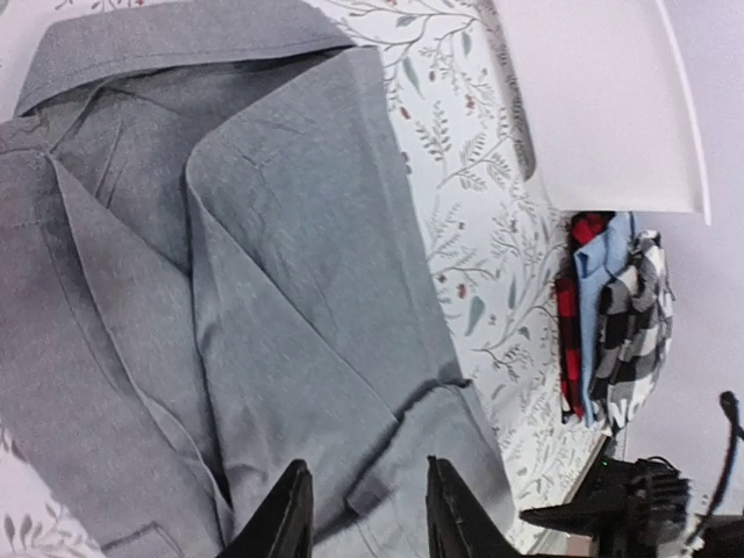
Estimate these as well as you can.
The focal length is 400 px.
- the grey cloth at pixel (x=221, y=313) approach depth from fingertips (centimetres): 7
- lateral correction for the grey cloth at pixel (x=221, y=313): left
